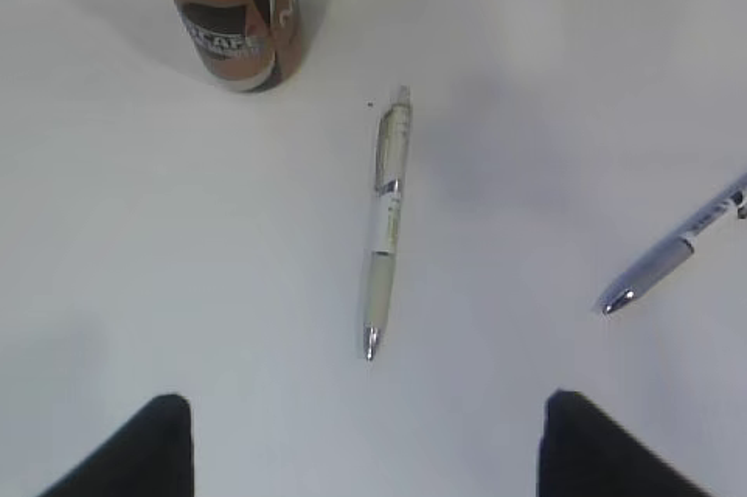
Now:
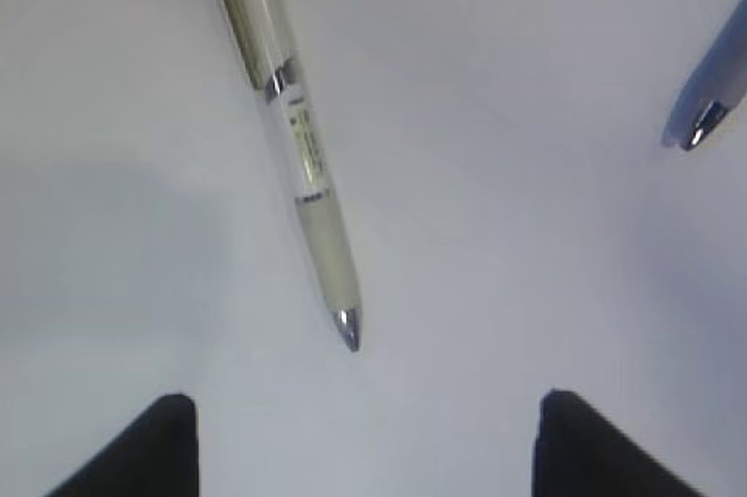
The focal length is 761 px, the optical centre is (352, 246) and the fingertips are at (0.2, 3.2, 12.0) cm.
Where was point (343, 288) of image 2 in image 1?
[380, 314]
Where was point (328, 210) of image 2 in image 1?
[388, 264]
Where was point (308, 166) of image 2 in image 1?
[388, 236]
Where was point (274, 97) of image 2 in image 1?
[384, 193]
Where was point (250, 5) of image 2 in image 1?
[391, 146]
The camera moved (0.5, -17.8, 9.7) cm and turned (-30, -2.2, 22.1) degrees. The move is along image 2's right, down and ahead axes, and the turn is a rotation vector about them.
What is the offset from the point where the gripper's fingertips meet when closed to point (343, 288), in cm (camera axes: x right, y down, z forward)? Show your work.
Same point in image 1: (380, 314)
Lens distortion: small
With the camera's turn undone = (380, 314) rotated by (30, 2.2, -22.1) degrees = (356, -121)
Shift in y = -121 - 288 = -409 px
Pixels from centre = -121 - 246 = -367 px
Depth = (focal length * move down - pixels from centre * move ahead) / shift = (761 * (-17.8) - (-367) * 9.7) / (-409) = (-13545.8 - (-3559.9)) / (-409) = -9985.9 / (-409) = 24.4 cm
Right of the camera = (x - centre x) * depth / focal length = (343 - 352) * 24.4 / 761 = -0.3 cm
Down from the camera = (y - centre y) * depth / focal length = (288 - 246) * 24.4 / 761 = 1.3 cm
Offset = (right, down, depth) - fingertips = (-0.3, 1.3, 24.4) - (0.2, 3.2, 12.0) = (-0.5, -1.9, 12.4) cm
Is that point where the fingertips would close? no
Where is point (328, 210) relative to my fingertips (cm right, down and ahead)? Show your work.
Same point in image 1: (388, 264)
Lens distortion: small
With the camera's turn undone = (388, 264) rotated by (30, 2.2, -22.1) degrees = (344, -184)
Shift in y = -184 - 210 = -394 px
Pixels from centre = -184 - 246 = -430 px
Depth = (focal length * move down - pixels from centre * move ahead) / shift = (761 * (-17.8) - (-430) * 9.7) / (-394) = (-13545.8 - (-4171)) / (-394) = -9374.8 / (-394) = 23.8 cm
Right of the camera = (x - centre x) * depth / focal length = (328 - 352) * 23.8 / 761 = -0.8 cm
Down from the camera = (y - centre y) * depth / focal length = (210 - 246) * 23.8 / 761 = -1.1 cm
Offset = (right, down, depth) - fingertips = (-0.8, -1.1, 23.8) - (0.2, 3.2, 12.0) = (-1.0, -4.3, 11.8) cm
Is that point where the fingertips would close? no
